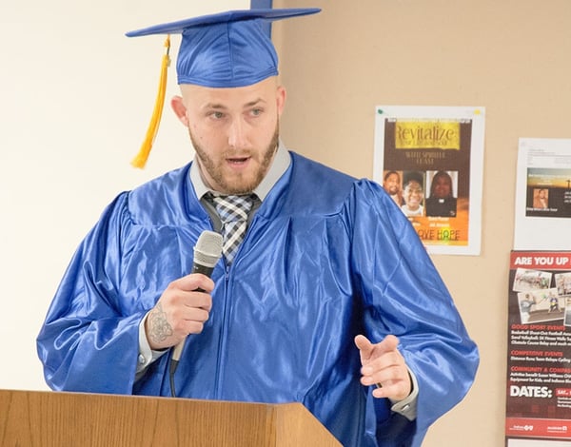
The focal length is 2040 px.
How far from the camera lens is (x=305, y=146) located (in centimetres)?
639

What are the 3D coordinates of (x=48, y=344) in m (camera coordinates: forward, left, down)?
(4.14, 0.48, 0.25)

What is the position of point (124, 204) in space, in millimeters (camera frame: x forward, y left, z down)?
(4488, 355, -43)

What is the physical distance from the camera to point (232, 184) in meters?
4.16

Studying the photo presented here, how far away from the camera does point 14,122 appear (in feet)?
20.7

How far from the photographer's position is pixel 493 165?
624cm

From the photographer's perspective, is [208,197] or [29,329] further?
[29,329]

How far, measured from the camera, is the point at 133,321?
3.94 m

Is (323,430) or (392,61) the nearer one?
(323,430)

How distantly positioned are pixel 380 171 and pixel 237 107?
2273 mm

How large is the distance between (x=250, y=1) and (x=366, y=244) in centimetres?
193

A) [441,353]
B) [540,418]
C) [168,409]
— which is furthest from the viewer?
[540,418]

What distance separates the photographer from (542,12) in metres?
6.24

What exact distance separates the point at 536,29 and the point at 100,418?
3.93m

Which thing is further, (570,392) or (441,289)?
(570,392)

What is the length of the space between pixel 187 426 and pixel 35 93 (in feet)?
12.9

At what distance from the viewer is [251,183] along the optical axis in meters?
4.16

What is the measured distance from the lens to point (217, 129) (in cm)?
410

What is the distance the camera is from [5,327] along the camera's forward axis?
20.5 ft

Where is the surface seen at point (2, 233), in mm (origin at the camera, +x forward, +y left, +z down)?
(6293, 874, 31)

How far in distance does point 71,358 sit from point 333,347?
0.52 meters

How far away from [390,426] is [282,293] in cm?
38

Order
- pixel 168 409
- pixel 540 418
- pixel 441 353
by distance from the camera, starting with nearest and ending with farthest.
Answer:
pixel 168 409 < pixel 441 353 < pixel 540 418
